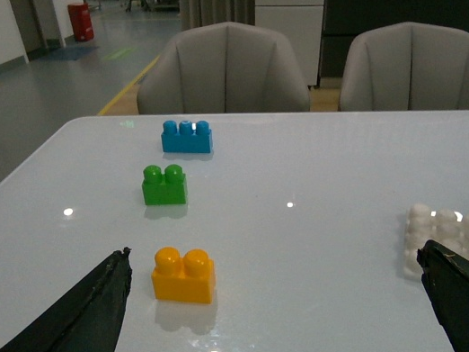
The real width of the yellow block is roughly 67 millimetres.
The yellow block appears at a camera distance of 377 millimetres.
